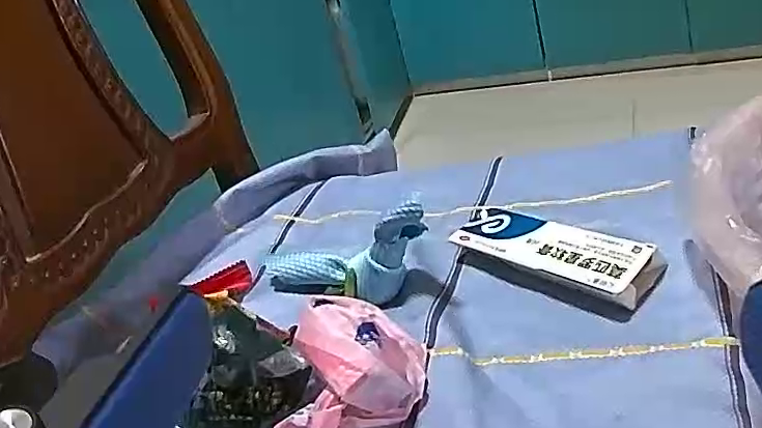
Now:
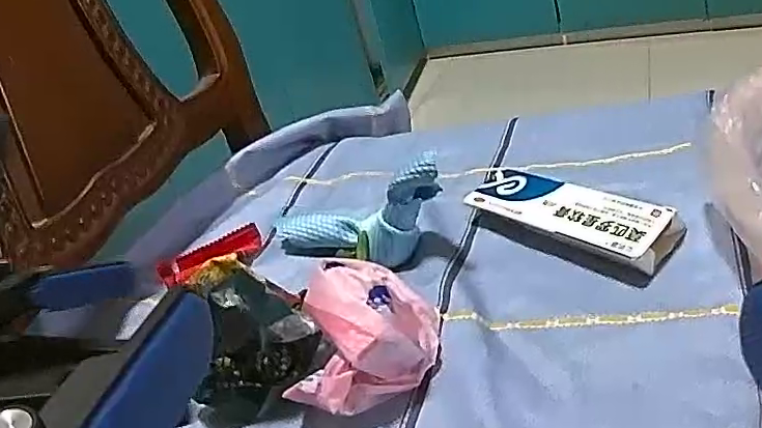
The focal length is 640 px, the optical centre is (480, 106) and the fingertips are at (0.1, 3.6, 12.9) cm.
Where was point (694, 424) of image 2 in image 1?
out of view
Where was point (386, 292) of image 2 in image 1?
[373, 329]
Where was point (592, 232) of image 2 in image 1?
[574, 269]
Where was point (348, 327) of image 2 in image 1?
[338, 363]
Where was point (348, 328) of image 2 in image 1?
[338, 363]
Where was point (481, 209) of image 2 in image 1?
[466, 247]
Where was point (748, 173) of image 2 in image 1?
[726, 210]
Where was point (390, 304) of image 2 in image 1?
[377, 340]
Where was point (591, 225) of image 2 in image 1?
[573, 262]
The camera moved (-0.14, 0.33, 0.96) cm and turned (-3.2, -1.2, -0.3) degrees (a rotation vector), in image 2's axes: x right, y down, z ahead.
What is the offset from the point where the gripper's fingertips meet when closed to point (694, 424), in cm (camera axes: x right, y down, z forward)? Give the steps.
In image 1: out of view, so can't triangulate
Depth ≈ 22.9 cm
Right of the camera ≈ 8.8 cm
Down from the camera ≈ 13.1 cm
Offset = (right, down, depth) - fingertips = (8.8, 13.1, 22.9) - (0.1, 3.6, 12.9) = (8.7, 9.5, 10.0) cm
Between the fingers? no
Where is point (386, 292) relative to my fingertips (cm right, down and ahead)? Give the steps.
In image 1: (373, 329)
Lens distortion: small
Without the rotation = (373, 329) rotated by (3.2, 1.2, 0.3) degrees = (387, 288)
Disparity in y = 288 - 292 = -4 px, too small to triangulate
Depth ≈ 29.1 cm
Right of the camera ≈ -4.5 cm
Down from the camera ≈ 8.8 cm
Offset = (right, down, depth) - fingertips = (-4.5, 8.8, 29.1) - (0.1, 3.6, 12.9) = (-4.6, 5.2, 16.2) cm
Between the fingers? no
